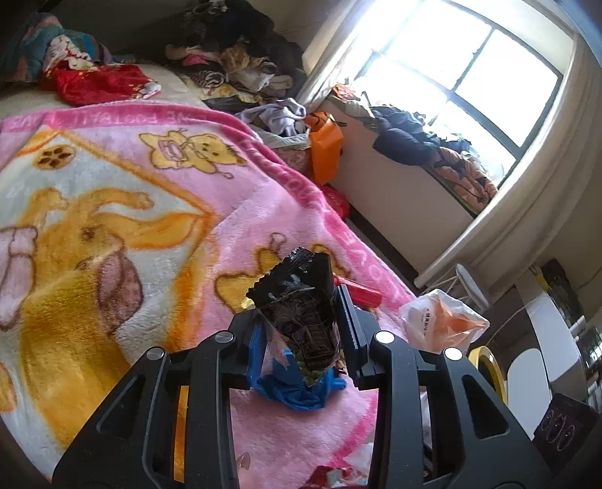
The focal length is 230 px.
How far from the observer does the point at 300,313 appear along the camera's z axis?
0.098 metres

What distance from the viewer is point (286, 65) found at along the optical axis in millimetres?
1374

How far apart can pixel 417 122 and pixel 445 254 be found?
0.945m

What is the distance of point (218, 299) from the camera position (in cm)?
20.9

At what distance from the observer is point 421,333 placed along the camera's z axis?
0.167 m

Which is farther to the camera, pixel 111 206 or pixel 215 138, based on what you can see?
pixel 215 138

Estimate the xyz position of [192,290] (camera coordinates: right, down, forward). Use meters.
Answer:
(-0.095, 0.045, 0.185)

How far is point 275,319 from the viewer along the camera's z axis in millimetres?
100

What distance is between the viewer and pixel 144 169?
285mm

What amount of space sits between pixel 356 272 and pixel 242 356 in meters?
0.311

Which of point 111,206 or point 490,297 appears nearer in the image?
point 111,206

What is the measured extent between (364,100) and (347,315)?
2027 millimetres

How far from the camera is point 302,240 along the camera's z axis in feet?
1.114

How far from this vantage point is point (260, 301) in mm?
98

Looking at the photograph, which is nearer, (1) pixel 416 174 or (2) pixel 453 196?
(2) pixel 453 196

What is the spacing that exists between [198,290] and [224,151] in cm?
35.8

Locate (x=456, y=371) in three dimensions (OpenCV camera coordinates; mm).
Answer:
(50, 42, 53)

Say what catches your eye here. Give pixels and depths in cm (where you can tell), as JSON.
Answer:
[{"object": "black snack packet", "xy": [301, 309], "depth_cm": 9.8}, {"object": "window sill", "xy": [449, 189]}, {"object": "pink blanket", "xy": [263, 196], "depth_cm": 35.9}]
